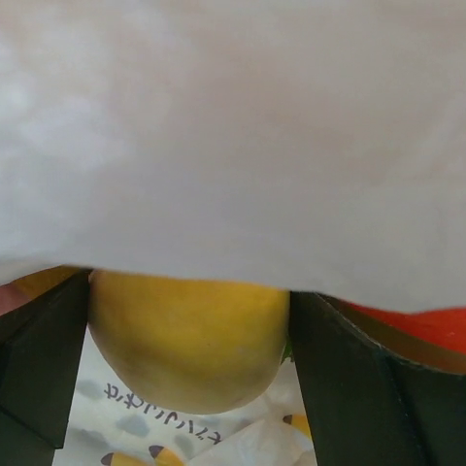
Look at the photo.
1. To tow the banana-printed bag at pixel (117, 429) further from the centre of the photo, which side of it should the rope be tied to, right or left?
left
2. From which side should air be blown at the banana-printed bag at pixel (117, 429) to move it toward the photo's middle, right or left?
left
